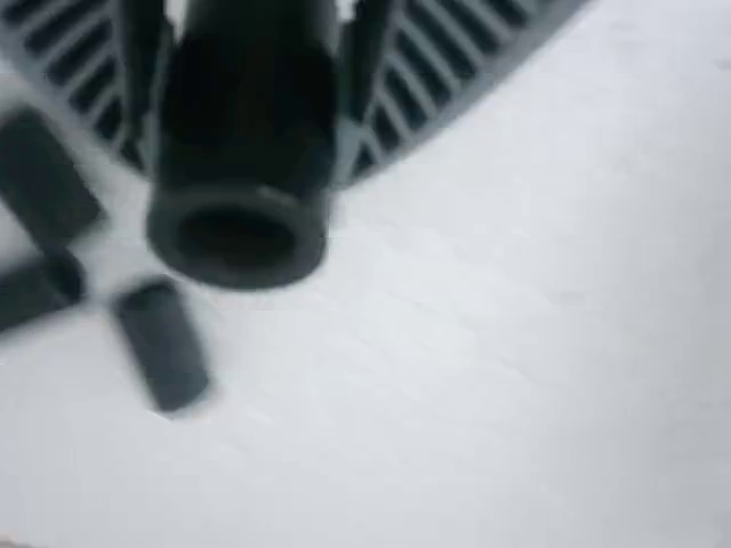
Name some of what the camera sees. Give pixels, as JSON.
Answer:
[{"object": "black tubular sleeve", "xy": [241, 184]}]

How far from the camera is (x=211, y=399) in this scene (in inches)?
10.00
